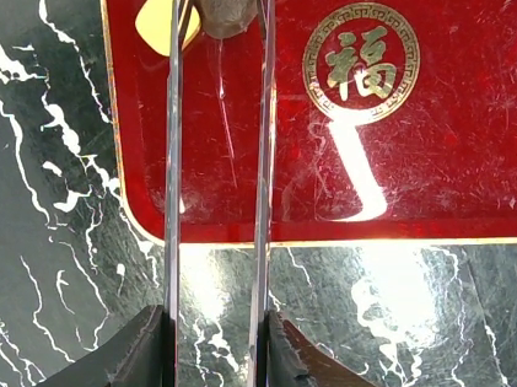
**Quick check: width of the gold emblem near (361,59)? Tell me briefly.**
The gold emblem near (361,59): about 5.5 centimetres.

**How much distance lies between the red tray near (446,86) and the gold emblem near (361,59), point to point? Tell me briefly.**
Around 4.3 centimetres, point to point.

